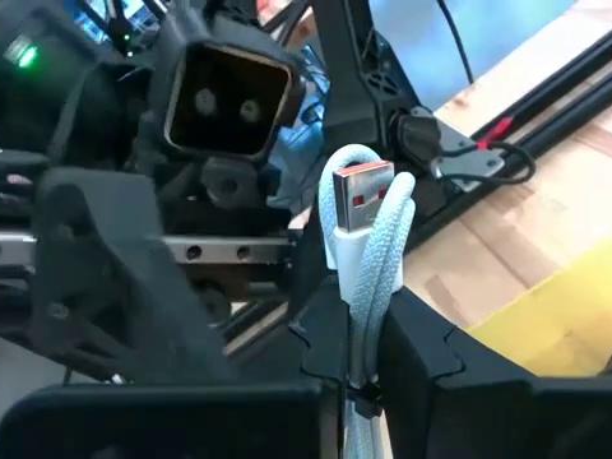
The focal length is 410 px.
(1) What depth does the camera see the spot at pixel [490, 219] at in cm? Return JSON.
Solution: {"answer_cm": 40.8}
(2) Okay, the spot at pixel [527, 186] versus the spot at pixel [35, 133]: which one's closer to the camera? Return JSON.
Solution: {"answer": "spot at pixel [35, 133]"}
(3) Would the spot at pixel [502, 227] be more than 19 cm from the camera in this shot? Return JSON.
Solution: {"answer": true}
